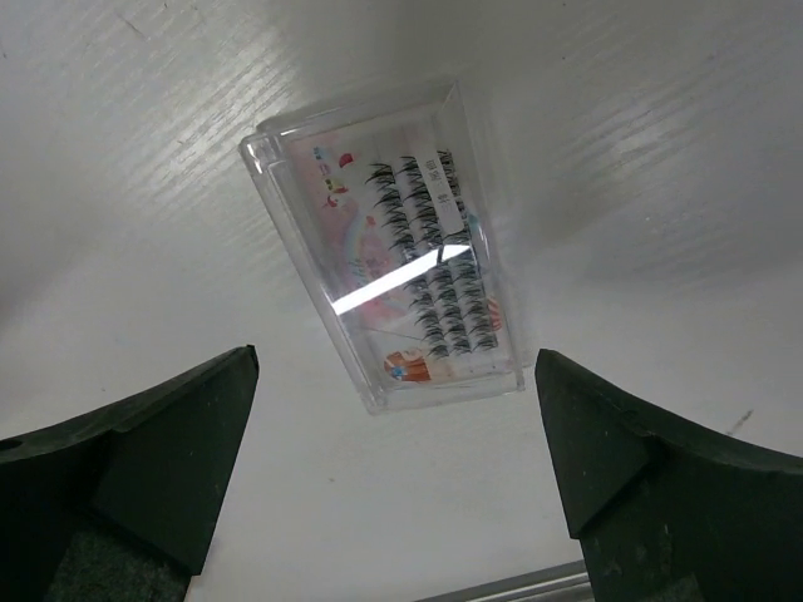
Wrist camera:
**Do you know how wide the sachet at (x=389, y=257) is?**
6.8 cm

